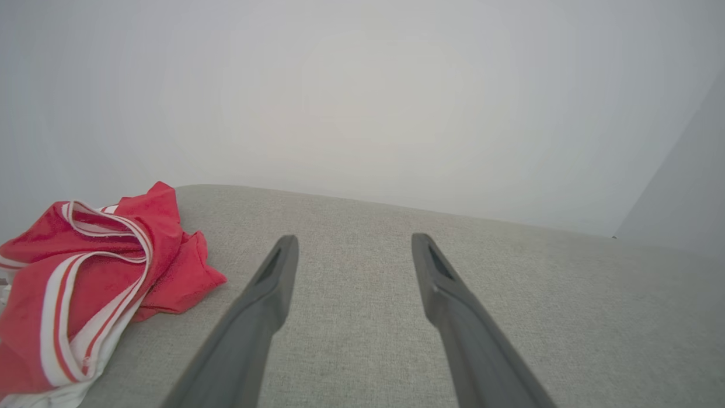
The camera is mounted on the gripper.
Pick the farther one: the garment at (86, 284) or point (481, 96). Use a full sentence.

Comparing the garment at (86, 284) with point (481, 96), the object at greater depth is point (481, 96).

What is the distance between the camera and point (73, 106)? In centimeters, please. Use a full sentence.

From the viewpoint of this photo, point (73, 106) is 51.4 centimeters away.

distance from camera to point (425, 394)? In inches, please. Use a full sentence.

Relative to the camera, point (425, 394) sits at a depth of 8.5 inches.

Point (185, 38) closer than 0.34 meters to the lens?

no

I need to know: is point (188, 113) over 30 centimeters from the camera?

yes

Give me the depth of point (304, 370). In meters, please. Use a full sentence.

Point (304, 370) is at a depth of 0.224 meters.

